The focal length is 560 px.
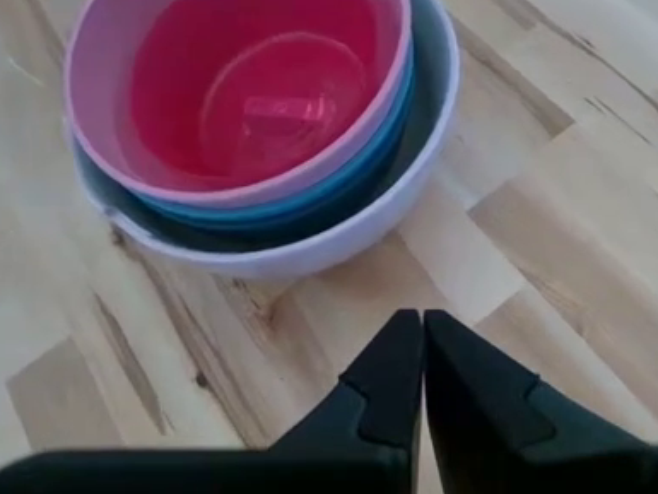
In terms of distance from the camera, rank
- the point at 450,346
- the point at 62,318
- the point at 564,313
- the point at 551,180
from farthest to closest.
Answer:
the point at 62,318, the point at 551,180, the point at 564,313, the point at 450,346

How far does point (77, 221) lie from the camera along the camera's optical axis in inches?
14.03

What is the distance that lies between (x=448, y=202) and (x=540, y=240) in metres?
0.055

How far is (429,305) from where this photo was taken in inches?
11.44

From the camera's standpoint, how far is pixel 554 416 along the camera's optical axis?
6.3 cm

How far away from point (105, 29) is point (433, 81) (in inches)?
5.94

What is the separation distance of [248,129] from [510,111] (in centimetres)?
15.6

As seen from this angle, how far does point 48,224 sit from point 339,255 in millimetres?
220

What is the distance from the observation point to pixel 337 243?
22.1cm

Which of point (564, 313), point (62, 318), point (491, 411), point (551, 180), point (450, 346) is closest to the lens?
point (491, 411)

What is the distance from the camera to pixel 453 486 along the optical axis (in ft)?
0.272

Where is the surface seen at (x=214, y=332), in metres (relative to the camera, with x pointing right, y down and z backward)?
(-0.062, 0.047, -0.310)

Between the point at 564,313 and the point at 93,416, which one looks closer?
the point at 564,313

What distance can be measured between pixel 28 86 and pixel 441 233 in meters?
0.316

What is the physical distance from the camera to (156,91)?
10.85 inches

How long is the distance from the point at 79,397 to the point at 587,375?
0.875 ft

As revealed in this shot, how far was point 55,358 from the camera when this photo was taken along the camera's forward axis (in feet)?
1.063

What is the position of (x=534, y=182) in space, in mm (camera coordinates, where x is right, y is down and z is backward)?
(116, -37, -304)

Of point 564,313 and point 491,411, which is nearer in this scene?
point 491,411

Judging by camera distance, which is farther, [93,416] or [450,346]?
[93,416]

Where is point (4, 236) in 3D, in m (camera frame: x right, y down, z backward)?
(-0.203, -0.007, -0.364)

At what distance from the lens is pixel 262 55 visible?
0.964 ft

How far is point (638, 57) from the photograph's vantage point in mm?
320
